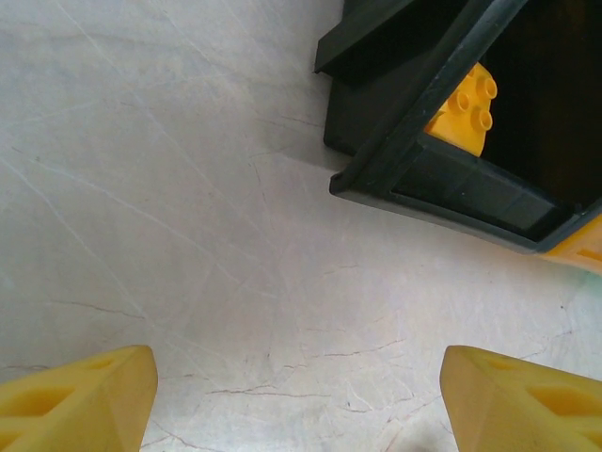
### I want to touch the black bin at pixel x=442, y=184. How should I move, in my own frame? Report lengths in cm. Return JSON. Positive means left and up and forward.
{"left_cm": -4.8, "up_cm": 3.1, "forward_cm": 4.8}

